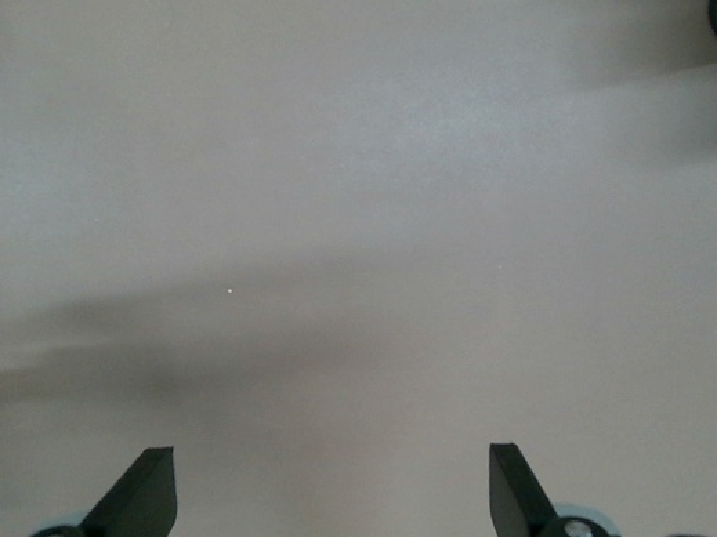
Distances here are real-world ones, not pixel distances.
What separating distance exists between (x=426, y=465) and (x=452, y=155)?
370 mm

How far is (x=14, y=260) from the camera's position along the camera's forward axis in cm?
62.3

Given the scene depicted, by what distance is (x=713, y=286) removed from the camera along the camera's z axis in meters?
0.598

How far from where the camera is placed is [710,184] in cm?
57.9

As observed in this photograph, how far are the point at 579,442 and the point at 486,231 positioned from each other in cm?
28.1

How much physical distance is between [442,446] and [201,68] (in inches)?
20.28

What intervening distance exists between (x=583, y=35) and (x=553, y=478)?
0.512 meters

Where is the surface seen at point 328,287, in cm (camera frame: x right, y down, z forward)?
(-3.4, 2.2, 61.6)

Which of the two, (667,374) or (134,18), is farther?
(667,374)

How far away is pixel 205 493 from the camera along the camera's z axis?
66.4 centimetres

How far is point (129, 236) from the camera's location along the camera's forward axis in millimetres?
614

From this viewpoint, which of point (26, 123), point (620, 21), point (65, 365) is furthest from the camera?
point (65, 365)

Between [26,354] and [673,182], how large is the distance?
77.3cm

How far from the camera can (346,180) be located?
59.4 cm

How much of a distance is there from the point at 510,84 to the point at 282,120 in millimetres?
251

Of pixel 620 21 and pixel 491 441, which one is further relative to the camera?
pixel 491 441

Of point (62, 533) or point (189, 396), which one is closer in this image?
point (62, 533)

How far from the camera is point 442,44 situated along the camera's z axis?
0.566m

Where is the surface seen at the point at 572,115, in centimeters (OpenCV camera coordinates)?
(23.3, -16.7, 57.3)

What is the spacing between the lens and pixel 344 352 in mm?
628

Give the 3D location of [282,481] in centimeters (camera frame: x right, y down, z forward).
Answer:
(-9.3, 26.0, 65.8)

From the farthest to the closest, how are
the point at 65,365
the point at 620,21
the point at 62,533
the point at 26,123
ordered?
the point at 65,365, the point at 26,123, the point at 620,21, the point at 62,533

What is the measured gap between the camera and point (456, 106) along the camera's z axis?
57.6 cm
